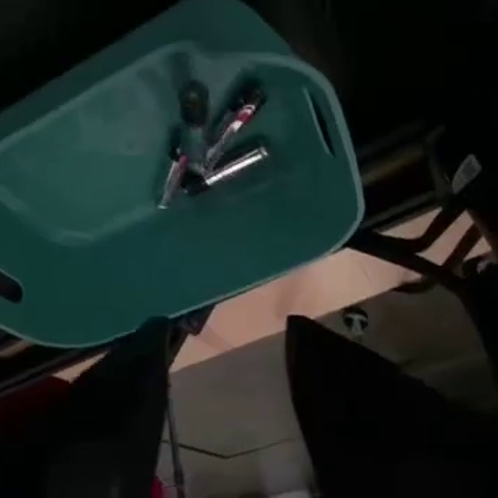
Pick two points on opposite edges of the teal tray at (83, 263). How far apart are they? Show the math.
True span ≈ 10.1 cm
Opposite edges: (56, 79), (197, 307)
Span in pixels = √((197 - 56)² + (307 - 79)²) = 268 px
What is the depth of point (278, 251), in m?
0.178
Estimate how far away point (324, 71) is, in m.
0.173
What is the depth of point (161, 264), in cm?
20.6
